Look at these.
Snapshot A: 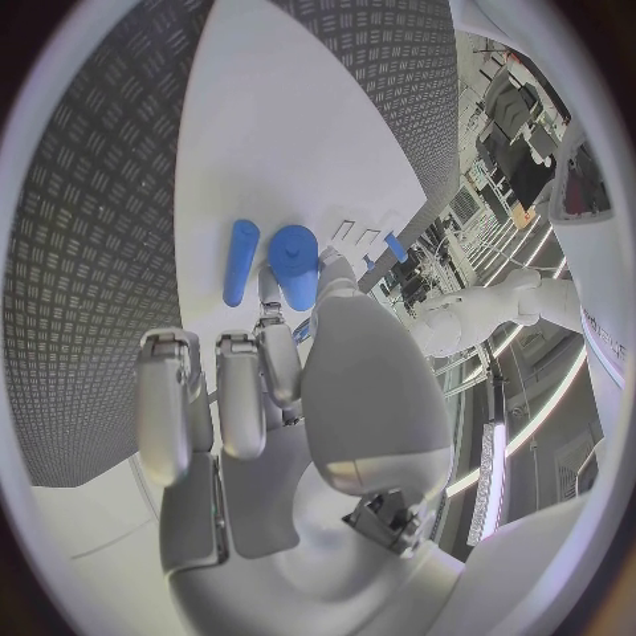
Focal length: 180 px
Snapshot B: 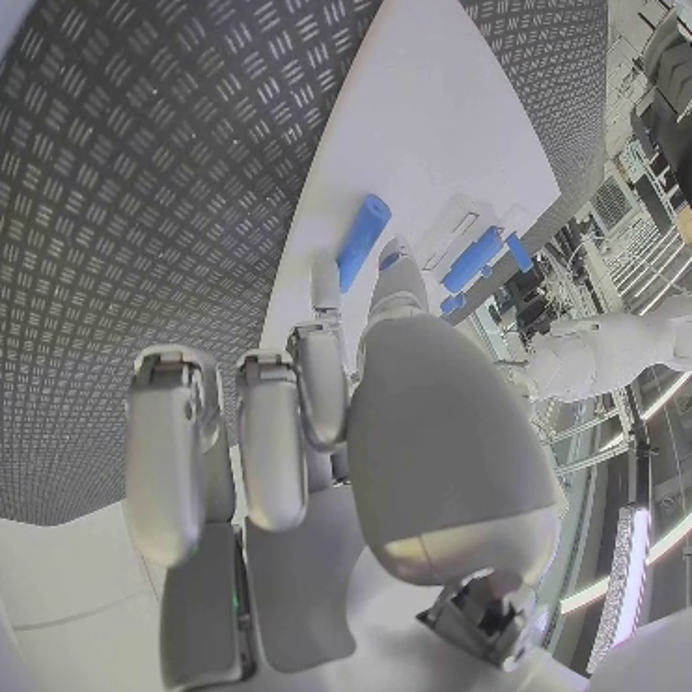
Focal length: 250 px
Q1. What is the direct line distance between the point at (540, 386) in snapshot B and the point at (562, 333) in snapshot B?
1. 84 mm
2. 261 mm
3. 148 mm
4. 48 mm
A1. 1

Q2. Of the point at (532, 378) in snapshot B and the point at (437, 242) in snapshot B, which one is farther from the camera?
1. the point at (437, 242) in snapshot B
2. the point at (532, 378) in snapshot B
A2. 2

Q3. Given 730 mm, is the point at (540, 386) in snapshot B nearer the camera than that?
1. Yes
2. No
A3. 1

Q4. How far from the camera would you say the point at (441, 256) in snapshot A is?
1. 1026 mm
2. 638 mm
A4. 2

